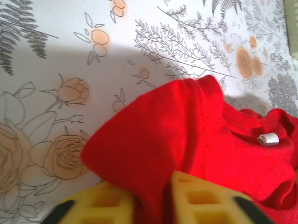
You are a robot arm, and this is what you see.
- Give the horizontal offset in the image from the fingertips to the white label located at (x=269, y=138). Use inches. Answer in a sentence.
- It's 3.9 inches to the right.
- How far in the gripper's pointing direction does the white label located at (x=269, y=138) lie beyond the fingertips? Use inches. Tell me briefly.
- About 2.3 inches, forward only.
